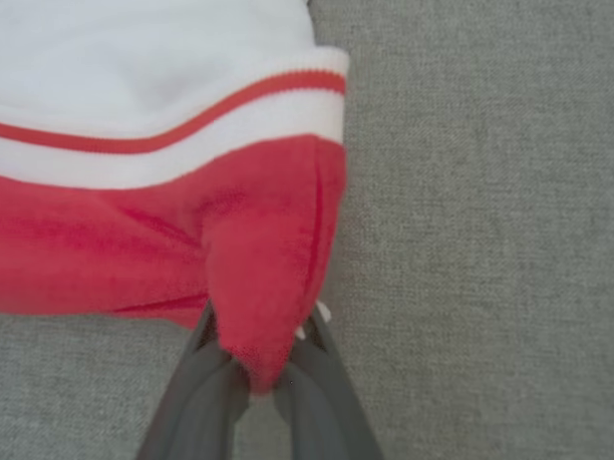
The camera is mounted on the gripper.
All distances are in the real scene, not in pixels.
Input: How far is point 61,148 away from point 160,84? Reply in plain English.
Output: Somewhere around 3.2 centimetres.
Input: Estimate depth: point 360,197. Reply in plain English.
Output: Somewhere near 13.5 centimetres.
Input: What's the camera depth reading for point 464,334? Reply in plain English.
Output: Point 464,334 sits about 12.2 centimetres away.
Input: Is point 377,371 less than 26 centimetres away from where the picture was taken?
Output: Yes.
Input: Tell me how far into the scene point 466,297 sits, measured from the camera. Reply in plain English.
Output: Approximately 12.5 centimetres.
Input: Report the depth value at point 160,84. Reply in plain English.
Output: About 13.2 centimetres from the camera.
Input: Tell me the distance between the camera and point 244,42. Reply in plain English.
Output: The camera is 13.4 centimetres from point 244,42.
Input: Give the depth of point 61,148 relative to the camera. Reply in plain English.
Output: 13.1 centimetres, roughly.
